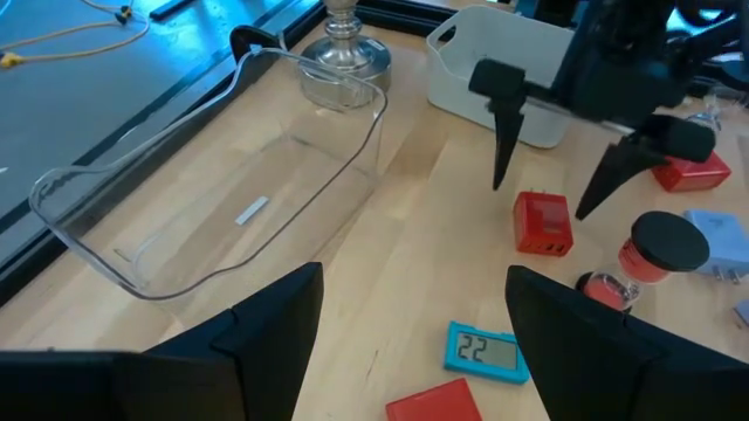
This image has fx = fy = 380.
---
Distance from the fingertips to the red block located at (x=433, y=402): 20 cm.
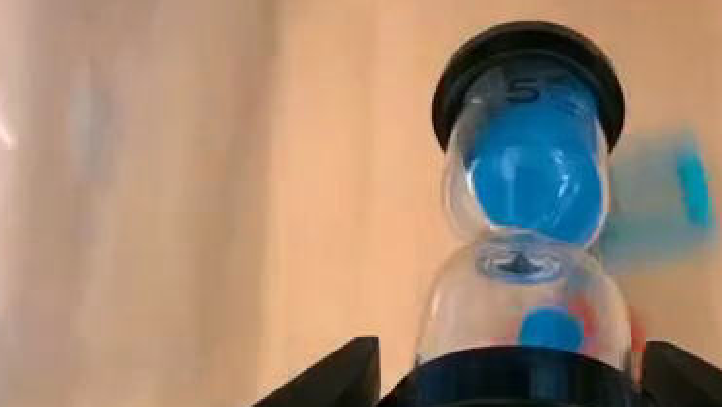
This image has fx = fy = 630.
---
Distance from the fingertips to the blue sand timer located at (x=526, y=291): 2 cm.
